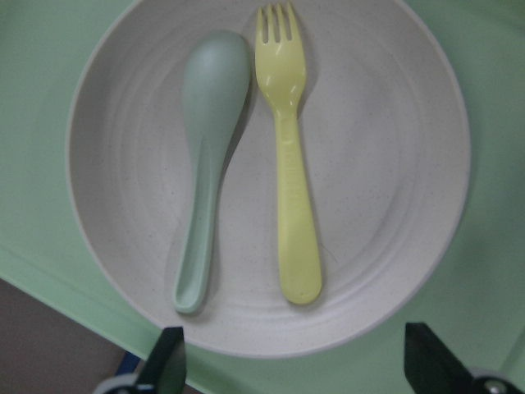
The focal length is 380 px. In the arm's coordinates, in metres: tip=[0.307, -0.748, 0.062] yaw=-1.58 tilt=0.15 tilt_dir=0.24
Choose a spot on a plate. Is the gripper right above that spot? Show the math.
Plate: pixel (383, 125)
Where the gripper would land: (290, 308)
Error right in the image ≈ 0.053 m
Error up in the image ≈ 0.098 m
Image right, in the arm's axes = (cos(yaw), sin(yaw)) = (cos(-1.58), sin(-1.58)) = (-0.009, -1.000)
Image up, in the arm's axes = (-sin(yaw), cos(yaw)) = (1.000, -0.009)
Move = error right × image right + error up × image up = 0.053 × (-0.009, -1.000) + 0.098 × (1.000, -0.009) = (0.098, -0.054) m
Goal = tip + move = (0.307, -0.748) + (0.098, -0.054) = (0.405, -0.802) m
Distance to move = √(0.098² + (-0.054)²) = 0.112 m
Lined up (within 0.02 m)? 0.112 ≥ 0.02, so no
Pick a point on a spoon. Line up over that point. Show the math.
Spoon: pixel (217, 71)
Where the gripper would land: (290, 308)
Error right in the image ≈ -0.034 m
Error up in the image ≈ 0.125 m
Image right, in the arm's axes = (cos(yaw), sin(yaw)) = (cos(-1.58), sin(-1.58)) = (-0.009, -1.000)
Image up, in the arm's axes = (-sin(yaw), cos(yaw)) = (1.000, -0.009)
Move = error right × image right + error up × image up = -0.034 × (-0.009, -1.000) + 0.125 × (1.000, -0.009) = (0.125, 0.033) m
Goal = tip + move = (0.307, -0.748) + (0.125, 0.033) = (0.432, -0.715) m
Distance to move = √(0.125² + 0.033²) = 0.129 m
Lined up already (within 0.02 m)? 0.129 ≥ 0.02, so no
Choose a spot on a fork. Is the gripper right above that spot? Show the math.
Fork: pixel (280, 55)
Where the gripper would land: (290, 308)
Error right in the image ≈ -0.002 m
Error up in the image ≈ 0.133 m
Image right, in the arm's axes = (cos(yaw), sin(yaw)) = (cos(-1.58), sin(-1.58)) = (-0.009, -1.000)
Image up, in the arm's axes = (-sin(yaw), cos(yaw)) = (1.000, -0.009)
Move = error right × image right + error up × image up = -0.002 × (-0.009, -1.000) + 0.133 × (1.000, -0.009) = (0.133, 0.001) m
Goal = tip + move = (0.307, -0.748) + (0.133, 0.001) = (0.440, -0.747) m
Distance to move = √(0.133² + 0.001²) = 0.133 m
Lined up (within 0.02 m)? 0.133 ≥ 0.02, so no
